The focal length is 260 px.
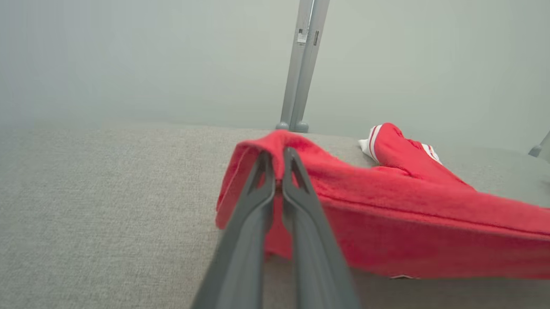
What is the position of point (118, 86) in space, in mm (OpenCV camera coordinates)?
(-404, -175, 639)

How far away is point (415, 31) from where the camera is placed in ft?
2.19

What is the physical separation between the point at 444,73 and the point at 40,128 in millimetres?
952

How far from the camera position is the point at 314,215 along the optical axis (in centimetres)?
7.4

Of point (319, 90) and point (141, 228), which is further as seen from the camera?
point (319, 90)

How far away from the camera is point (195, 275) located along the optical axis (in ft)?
0.66

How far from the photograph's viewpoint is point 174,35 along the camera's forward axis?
0.59m

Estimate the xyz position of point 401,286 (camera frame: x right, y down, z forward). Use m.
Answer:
(0.106, 0.111, 0.218)

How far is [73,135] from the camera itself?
342 millimetres

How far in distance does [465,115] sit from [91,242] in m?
1.01

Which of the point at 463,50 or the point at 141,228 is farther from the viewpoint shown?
the point at 463,50

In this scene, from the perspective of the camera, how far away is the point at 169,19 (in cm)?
57.3

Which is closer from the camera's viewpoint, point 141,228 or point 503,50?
point 141,228

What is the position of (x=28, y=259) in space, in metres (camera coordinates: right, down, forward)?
(-0.191, 0.083, 0.190)

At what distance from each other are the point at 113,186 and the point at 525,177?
0.62 m

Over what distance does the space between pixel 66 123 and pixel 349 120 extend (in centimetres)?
69.8

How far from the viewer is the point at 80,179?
0.883ft

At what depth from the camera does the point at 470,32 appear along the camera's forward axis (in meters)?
0.69

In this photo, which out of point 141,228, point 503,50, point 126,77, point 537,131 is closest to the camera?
point 141,228

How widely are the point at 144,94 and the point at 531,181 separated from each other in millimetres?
833

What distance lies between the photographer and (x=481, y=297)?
0.22 m

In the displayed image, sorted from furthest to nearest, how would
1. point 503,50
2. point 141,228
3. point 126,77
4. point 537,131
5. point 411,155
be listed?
1. point 537,131
2. point 503,50
3. point 126,77
4. point 411,155
5. point 141,228

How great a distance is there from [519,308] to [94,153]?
1.523 ft
